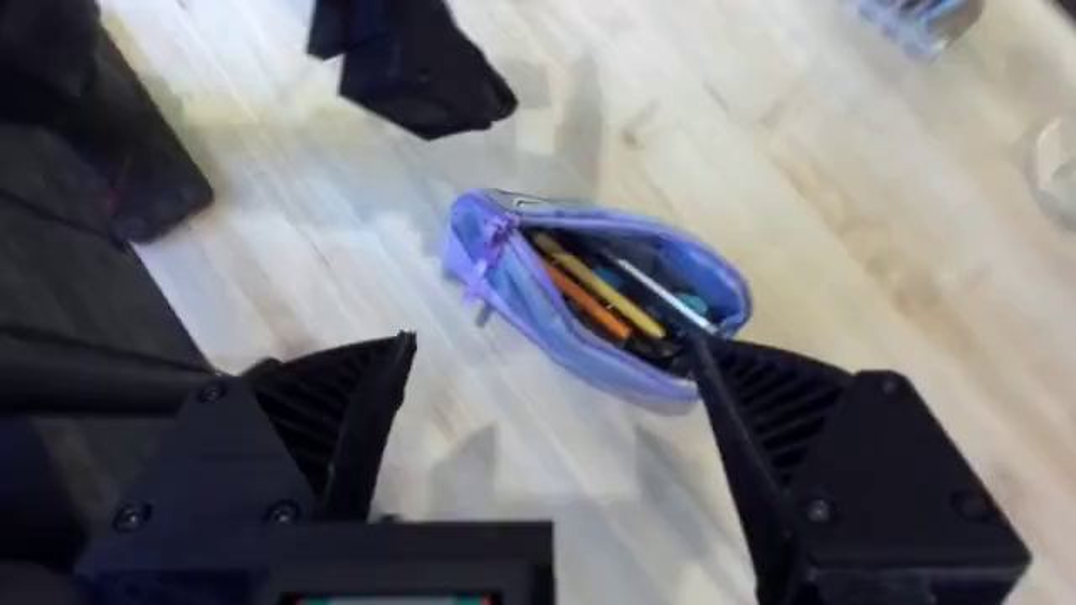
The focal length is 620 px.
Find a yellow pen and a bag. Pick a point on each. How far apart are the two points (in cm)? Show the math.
Yellow pen: at (626, 310), depth ≈ 42.7 cm
Bag: at (491, 257), depth ≈ 40.1 cm
Difference across the image ≈ 9.7 cm
Depth difference = 42.7 - 40.1 = 2.6 cm
Straight-line distance = sqrt(difference across the image^2 + depth difference^2) = sqrt(9.7^2 + 2.6^2) = 10.0 cm
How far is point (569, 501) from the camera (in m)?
0.443
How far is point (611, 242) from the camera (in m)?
0.430
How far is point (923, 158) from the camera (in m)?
0.513
